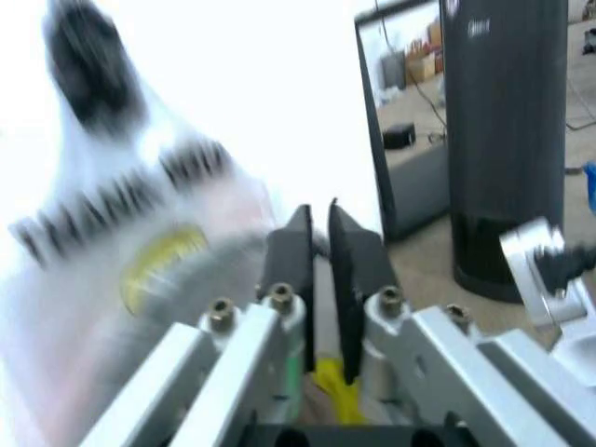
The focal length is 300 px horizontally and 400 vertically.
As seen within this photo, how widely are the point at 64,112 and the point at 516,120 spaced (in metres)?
0.749

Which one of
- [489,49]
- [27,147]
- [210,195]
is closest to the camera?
[27,147]

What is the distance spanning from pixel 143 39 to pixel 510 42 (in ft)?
2.108

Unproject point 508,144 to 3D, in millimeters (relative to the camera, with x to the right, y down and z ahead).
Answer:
(438, -125, 621)

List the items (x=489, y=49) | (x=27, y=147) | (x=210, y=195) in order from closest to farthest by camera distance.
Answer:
(x=27, y=147) → (x=210, y=195) → (x=489, y=49)

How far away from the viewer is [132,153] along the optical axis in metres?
0.369

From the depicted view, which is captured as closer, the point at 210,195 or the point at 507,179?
the point at 210,195

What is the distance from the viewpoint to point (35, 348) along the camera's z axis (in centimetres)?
29.2

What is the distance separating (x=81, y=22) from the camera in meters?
0.327

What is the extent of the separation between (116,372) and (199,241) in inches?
6.11

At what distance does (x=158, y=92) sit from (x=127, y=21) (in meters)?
0.079

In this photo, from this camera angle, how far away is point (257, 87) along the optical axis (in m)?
0.509

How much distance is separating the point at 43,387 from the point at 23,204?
0.445ft

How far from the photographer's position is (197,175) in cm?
41.4

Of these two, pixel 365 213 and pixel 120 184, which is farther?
pixel 365 213

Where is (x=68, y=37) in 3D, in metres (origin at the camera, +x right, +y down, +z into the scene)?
(-0.243, -0.150, 0.319)

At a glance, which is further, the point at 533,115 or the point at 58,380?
the point at 533,115

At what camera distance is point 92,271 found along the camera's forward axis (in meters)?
0.329

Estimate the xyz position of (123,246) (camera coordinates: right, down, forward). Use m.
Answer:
(-0.204, 0.018, 0.355)

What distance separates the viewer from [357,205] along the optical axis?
69.9 centimetres

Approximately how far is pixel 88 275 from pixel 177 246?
4.16 inches

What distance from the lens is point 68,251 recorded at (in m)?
0.311

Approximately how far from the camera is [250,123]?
1.664 feet
